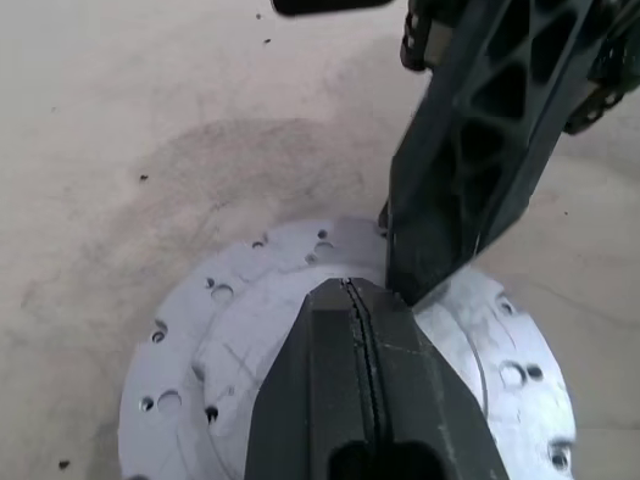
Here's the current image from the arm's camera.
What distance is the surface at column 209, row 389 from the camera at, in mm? About 103 mm.
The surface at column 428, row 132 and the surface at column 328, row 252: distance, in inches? About 2.2 in.
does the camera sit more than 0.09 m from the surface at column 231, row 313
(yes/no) Yes.
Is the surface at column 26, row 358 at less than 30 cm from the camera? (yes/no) Yes.
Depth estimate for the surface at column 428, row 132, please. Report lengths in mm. About 93 mm.
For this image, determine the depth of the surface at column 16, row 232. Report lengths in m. About 0.156 m.
